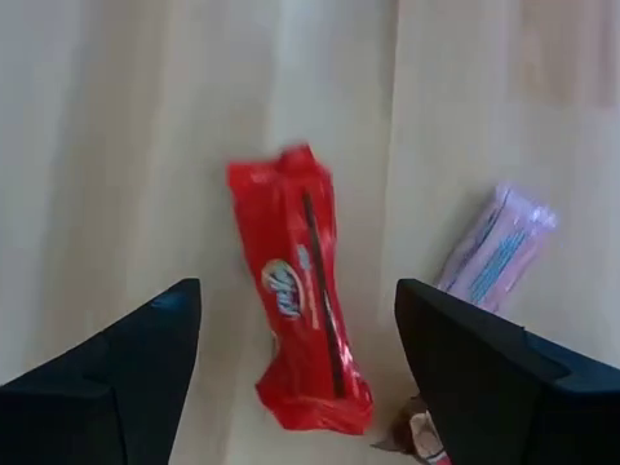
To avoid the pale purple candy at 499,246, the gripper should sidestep left.
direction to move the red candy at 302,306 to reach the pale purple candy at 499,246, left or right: right
